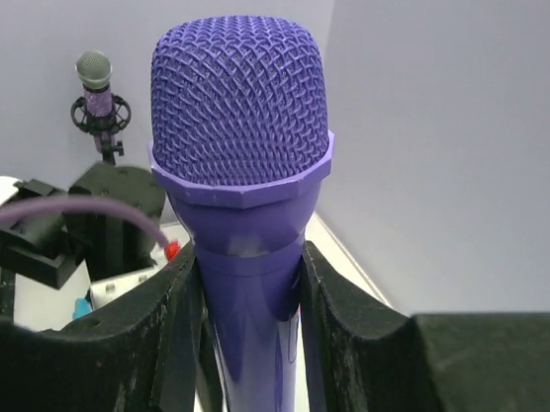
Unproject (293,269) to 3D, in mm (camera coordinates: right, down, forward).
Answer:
(6, 20, 121)

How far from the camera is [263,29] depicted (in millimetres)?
89

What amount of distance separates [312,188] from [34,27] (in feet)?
2.340

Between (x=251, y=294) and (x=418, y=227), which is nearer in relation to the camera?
(x=251, y=294)

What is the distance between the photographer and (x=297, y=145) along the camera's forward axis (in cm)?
9.4

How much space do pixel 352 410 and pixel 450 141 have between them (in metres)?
0.663

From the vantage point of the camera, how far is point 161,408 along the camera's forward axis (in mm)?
82

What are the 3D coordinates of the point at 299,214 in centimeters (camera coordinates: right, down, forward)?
(0.6, 0.2, 10.4)

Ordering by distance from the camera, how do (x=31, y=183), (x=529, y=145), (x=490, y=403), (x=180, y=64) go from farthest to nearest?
1. (x=529, y=145)
2. (x=31, y=183)
3. (x=180, y=64)
4. (x=490, y=403)

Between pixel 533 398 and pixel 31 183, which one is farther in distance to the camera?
pixel 31 183

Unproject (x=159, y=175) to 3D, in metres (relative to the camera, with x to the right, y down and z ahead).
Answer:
(-0.029, -0.008, 0.096)

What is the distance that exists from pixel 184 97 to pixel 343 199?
35.14 inches

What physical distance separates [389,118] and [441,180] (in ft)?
0.553

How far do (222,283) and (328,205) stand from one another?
0.918 m

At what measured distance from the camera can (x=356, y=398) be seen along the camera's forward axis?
61 mm

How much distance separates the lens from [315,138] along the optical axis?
96mm

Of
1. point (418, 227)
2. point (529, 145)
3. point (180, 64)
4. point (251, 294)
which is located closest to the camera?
point (180, 64)

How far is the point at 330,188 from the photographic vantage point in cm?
100.1

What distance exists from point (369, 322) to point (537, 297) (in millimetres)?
620

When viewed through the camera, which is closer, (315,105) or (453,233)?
(315,105)

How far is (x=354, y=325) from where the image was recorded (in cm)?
7.0

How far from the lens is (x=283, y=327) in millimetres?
132

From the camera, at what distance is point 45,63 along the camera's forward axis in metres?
0.656
